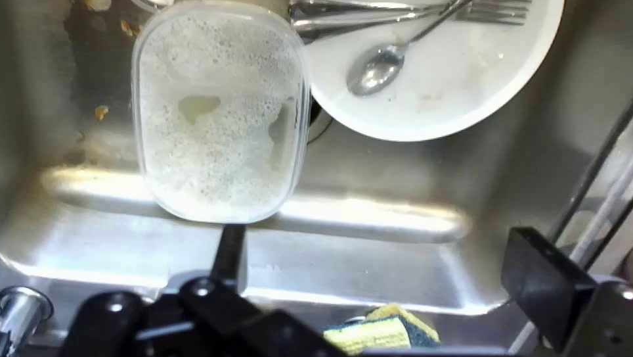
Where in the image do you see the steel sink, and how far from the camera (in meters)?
(354, 260), 0.488 meters

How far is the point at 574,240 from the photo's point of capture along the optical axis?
0.407m

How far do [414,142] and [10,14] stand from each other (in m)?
0.384

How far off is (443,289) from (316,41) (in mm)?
264

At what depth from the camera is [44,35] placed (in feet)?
1.365

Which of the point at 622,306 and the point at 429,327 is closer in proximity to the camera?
the point at 622,306

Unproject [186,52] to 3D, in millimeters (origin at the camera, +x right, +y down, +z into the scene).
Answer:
(-105, -102, 386)

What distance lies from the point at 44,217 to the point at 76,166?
0.063 meters

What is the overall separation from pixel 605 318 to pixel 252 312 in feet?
0.238

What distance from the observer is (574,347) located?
3.56 inches

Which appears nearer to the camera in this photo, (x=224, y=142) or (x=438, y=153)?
(x=224, y=142)

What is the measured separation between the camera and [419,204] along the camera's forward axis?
0.529 meters

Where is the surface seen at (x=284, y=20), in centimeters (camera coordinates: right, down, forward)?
(-2.6, -12.7, 39.0)

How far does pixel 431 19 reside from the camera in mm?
419

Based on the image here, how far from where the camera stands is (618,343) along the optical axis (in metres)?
0.092

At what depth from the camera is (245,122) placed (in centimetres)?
42.4

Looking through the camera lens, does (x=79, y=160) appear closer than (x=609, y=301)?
No

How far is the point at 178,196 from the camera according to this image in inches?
18.11
